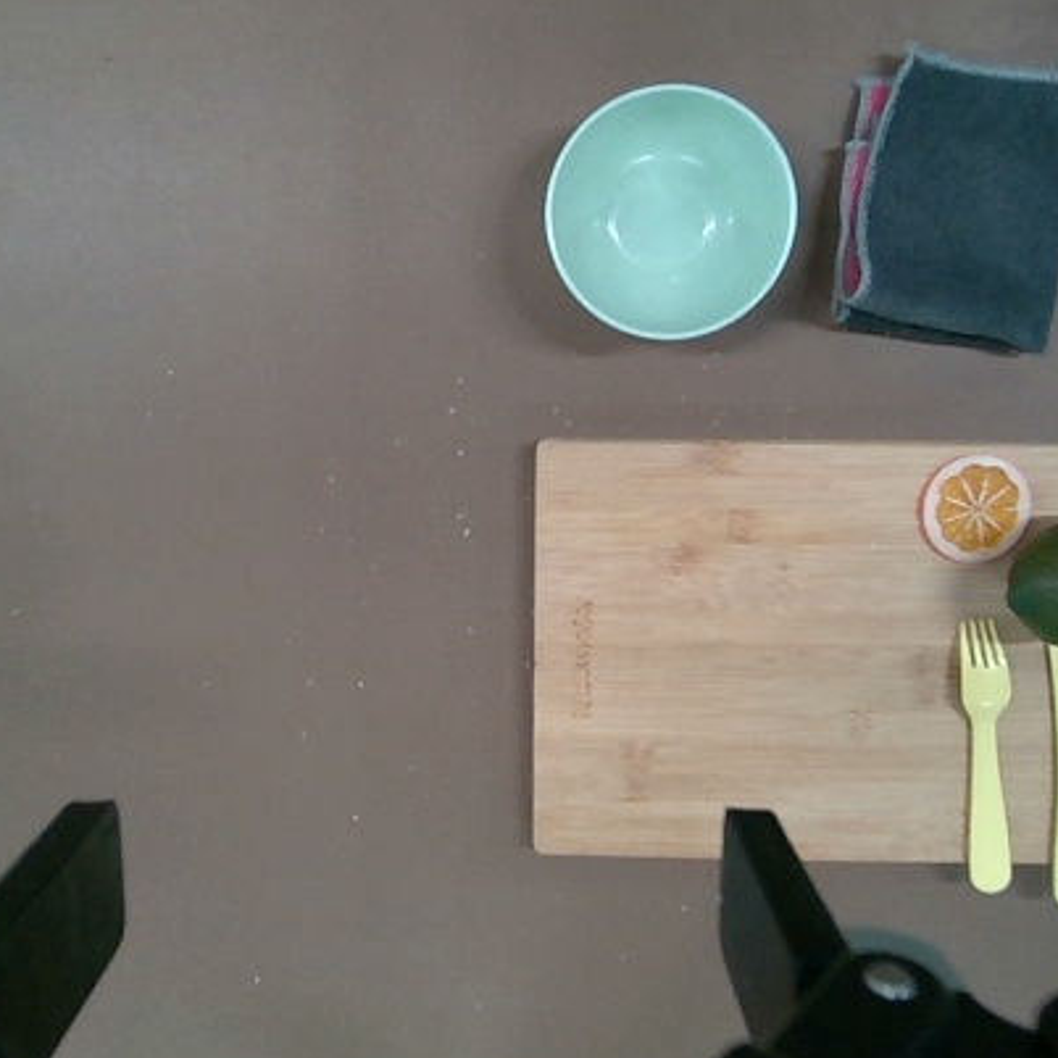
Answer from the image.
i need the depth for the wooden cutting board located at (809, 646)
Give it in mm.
557 mm
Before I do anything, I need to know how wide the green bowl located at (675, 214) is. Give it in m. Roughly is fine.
0.12 m
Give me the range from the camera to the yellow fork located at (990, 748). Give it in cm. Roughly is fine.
56 cm
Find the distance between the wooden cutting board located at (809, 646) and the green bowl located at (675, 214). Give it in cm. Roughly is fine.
24 cm
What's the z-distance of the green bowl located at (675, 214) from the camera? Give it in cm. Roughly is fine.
53 cm
